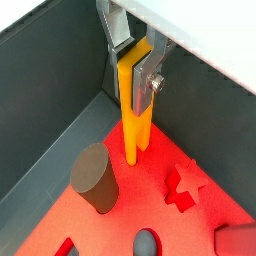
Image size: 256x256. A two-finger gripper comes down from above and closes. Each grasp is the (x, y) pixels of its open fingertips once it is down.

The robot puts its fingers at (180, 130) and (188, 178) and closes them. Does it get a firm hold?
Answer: No

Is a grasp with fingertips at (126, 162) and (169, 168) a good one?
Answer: No

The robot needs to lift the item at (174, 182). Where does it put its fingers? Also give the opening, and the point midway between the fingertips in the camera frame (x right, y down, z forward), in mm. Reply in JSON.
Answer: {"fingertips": [[166, 163], [200, 215]], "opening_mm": 58, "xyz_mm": [69, 55, 189]}

